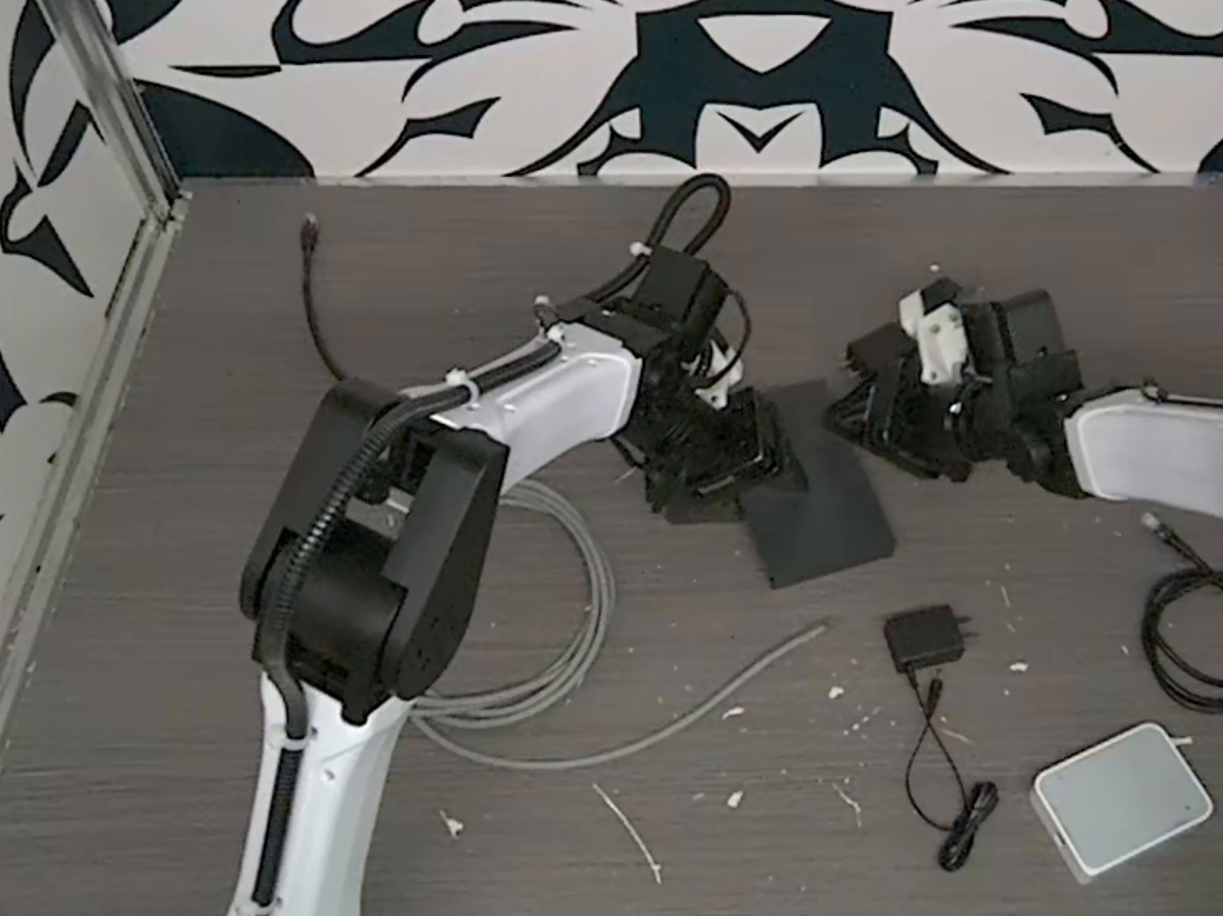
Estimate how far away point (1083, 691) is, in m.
0.913
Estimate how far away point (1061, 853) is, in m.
0.836
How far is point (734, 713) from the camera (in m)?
0.905
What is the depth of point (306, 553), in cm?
49.7
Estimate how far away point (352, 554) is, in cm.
57.7
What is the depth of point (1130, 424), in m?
0.718
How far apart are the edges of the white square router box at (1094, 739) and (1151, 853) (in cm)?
7.6
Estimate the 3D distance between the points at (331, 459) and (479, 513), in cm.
7.3
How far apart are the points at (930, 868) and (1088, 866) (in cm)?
10.1
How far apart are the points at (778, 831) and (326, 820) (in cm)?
36.1
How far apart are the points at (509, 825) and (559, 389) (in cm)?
35.5
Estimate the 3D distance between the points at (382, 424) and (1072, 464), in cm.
41.4
